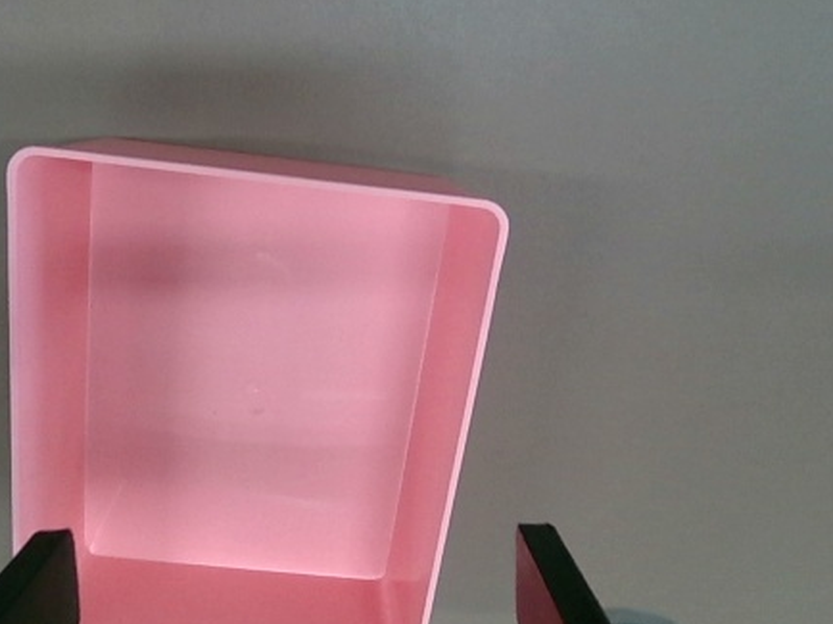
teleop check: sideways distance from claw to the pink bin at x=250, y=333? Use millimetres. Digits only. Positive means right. -48
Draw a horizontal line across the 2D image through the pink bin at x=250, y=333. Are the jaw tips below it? yes
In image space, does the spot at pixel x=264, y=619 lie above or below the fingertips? below
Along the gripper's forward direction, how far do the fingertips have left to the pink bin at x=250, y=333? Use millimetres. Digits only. 320
